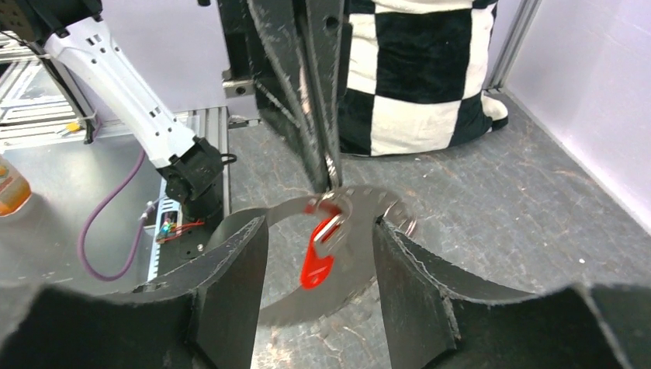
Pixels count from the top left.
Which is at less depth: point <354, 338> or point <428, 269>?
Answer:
point <428, 269>
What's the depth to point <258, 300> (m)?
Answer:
0.126
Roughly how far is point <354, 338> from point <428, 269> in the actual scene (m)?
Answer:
0.417
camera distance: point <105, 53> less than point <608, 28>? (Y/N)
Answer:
Y
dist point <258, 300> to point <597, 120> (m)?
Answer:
0.804
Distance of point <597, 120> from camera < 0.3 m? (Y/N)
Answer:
N
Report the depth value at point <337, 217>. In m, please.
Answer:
0.174
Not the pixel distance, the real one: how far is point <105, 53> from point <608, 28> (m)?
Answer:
0.837
